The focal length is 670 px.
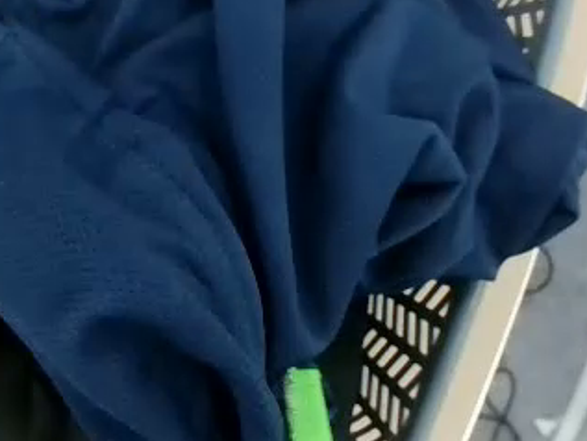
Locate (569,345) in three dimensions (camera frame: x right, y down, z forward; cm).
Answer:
(65.0, 28.8, 147.8)

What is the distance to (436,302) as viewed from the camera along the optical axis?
0.888 feet

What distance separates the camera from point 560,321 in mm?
1461

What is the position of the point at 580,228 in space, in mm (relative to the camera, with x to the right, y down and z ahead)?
(654, 14, 1444)

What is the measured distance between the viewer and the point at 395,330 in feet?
0.974

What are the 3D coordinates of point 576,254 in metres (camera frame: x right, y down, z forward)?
(0.647, 0.073, 1.449)

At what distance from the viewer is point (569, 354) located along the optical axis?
148.2 cm

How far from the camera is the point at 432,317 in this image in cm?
27.2

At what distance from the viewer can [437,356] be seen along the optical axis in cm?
25.9

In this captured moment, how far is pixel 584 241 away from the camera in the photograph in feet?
4.757

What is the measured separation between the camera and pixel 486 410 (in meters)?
1.448

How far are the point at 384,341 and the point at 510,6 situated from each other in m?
0.164

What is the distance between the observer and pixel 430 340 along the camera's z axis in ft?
0.877
